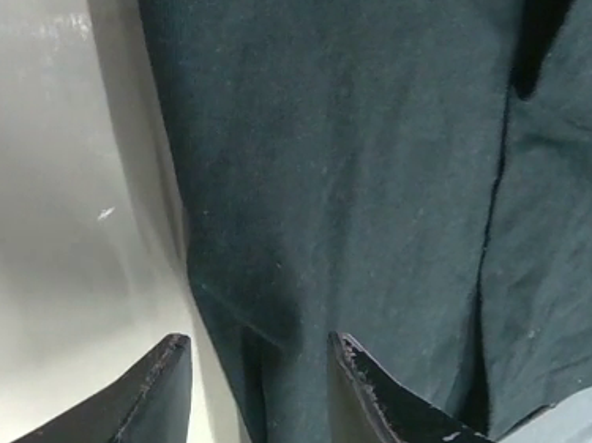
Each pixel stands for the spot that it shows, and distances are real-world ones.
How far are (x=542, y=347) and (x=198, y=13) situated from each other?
0.215 meters

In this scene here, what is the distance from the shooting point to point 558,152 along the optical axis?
8.79 inches

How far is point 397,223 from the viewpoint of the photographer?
18.3 centimetres

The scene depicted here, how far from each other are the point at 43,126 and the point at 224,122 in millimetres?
38

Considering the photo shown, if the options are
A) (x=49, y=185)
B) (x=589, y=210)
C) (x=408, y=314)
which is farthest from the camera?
(x=589, y=210)

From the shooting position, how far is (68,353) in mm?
140

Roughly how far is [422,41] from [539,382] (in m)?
0.181

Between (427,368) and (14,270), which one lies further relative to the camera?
(427,368)

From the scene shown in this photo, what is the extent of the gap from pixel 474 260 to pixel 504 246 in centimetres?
1.7

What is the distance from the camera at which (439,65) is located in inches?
6.85

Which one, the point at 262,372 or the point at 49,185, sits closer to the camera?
the point at 49,185

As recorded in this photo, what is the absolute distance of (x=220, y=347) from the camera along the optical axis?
0.159m

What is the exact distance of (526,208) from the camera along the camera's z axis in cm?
22.3

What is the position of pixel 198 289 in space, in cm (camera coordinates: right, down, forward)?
(-2.4, 1.7, 14.8)

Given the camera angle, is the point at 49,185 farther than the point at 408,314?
No

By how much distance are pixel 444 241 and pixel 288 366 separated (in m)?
0.066

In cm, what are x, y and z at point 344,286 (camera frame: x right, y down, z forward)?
(1.4, 1.9, 17.7)

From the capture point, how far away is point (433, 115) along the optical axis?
178 millimetres

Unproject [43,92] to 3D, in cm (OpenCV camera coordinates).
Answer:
(-4.7, -2.4, 11.3)

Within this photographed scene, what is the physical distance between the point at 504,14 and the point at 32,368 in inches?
6.18

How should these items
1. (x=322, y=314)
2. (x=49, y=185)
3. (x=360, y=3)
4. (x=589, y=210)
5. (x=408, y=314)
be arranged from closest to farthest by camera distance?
1. (x=49, y=185)
2. (x=360, y=3)
3. (x=322, y=314)
4. (x=408, y=314)
5. (x=589, y=210)

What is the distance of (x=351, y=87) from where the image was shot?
158 mm

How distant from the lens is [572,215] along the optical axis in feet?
0.790
